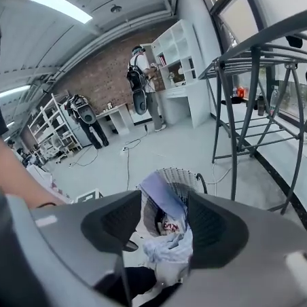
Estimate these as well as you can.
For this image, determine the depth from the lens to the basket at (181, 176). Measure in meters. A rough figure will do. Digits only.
0.61
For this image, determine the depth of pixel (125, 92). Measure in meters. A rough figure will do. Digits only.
2.57
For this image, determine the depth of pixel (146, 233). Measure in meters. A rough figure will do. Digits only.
0.45
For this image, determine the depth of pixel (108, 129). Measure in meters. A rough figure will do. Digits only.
3.04
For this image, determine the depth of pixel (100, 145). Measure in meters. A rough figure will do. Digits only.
2.50
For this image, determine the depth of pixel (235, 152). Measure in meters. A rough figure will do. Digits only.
0.37
